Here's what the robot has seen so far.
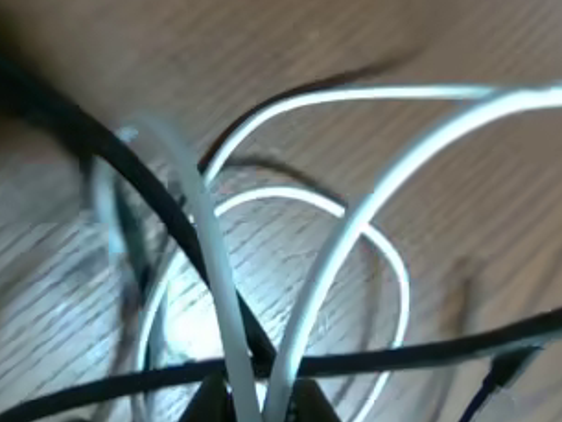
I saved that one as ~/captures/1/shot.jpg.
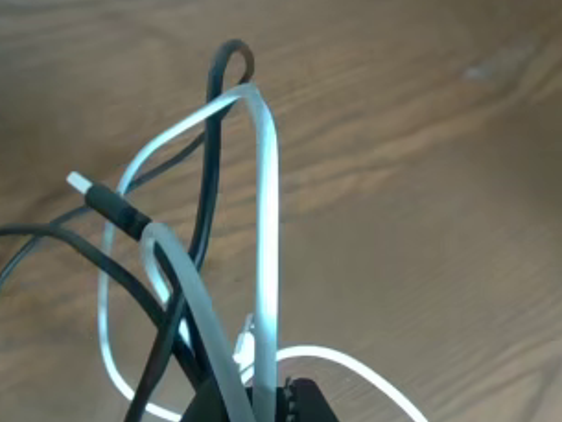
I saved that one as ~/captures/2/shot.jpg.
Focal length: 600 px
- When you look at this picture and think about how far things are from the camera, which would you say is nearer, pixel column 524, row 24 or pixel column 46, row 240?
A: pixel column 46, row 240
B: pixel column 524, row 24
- A
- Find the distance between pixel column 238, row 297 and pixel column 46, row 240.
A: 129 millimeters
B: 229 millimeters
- A
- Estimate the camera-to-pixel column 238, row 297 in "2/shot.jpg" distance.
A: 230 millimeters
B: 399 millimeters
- B
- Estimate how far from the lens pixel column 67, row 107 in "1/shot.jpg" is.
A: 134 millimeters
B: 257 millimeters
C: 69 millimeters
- A
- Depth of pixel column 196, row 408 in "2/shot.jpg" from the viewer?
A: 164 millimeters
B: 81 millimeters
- B
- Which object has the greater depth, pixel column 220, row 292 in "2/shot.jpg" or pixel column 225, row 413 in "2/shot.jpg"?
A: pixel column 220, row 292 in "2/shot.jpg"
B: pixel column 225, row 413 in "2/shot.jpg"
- A
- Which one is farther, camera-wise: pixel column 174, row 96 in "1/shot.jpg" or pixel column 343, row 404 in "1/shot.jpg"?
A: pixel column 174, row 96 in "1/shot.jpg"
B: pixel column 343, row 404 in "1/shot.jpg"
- B
